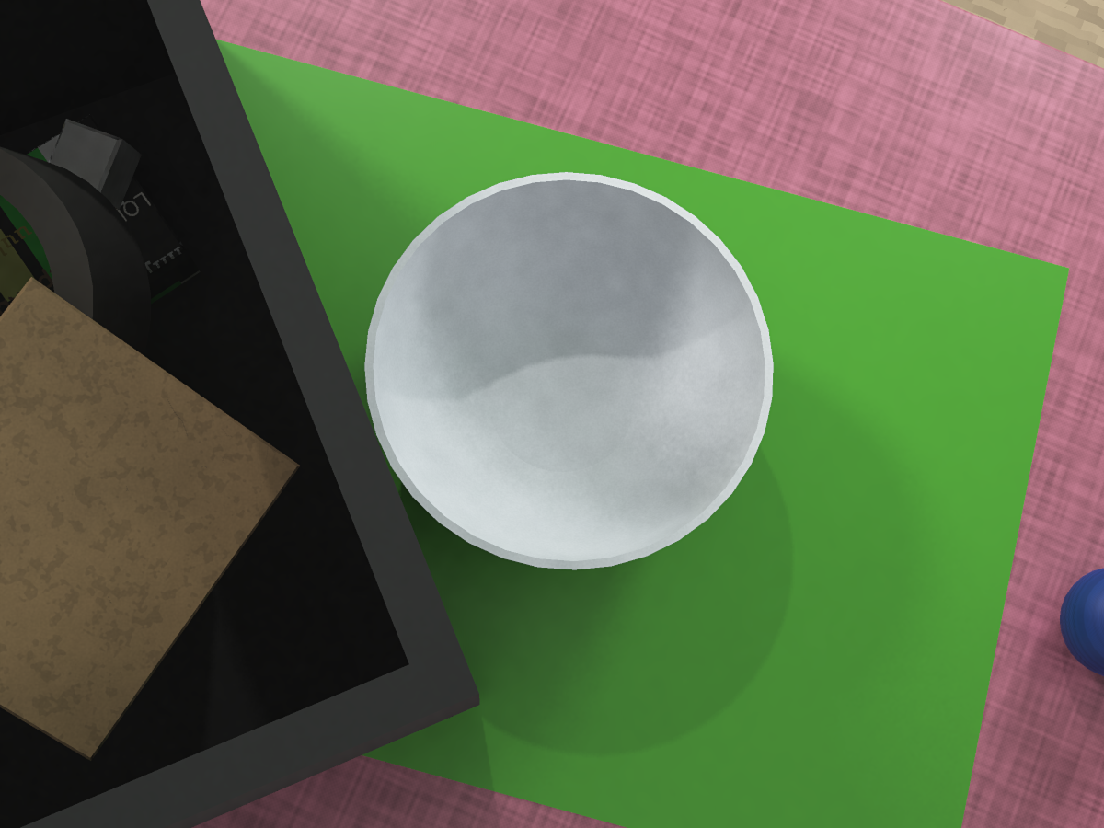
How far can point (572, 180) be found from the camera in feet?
1.737

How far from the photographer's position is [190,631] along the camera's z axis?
54.5cm

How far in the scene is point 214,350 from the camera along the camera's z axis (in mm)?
569

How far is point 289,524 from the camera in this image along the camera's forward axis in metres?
0.556

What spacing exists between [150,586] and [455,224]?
195mm

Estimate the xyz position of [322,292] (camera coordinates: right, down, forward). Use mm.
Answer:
(-93, -50, 579)

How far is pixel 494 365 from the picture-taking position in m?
0.572

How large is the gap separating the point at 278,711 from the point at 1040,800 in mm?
295

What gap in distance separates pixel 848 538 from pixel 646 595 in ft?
0.278

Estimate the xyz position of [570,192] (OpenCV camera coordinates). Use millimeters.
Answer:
(7, -84, 538)

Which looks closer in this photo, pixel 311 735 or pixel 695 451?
pixel 311 735

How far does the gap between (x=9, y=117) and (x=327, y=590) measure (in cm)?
23.0

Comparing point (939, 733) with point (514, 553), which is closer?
point (514, 553)

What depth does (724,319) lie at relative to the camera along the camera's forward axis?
54.6 centimetres

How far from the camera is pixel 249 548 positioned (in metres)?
0.553

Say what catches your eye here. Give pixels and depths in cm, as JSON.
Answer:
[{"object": "block", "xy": [97, 159], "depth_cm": 52.7}]

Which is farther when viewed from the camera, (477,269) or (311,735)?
(477,269)

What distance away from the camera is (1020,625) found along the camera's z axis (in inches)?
22.24
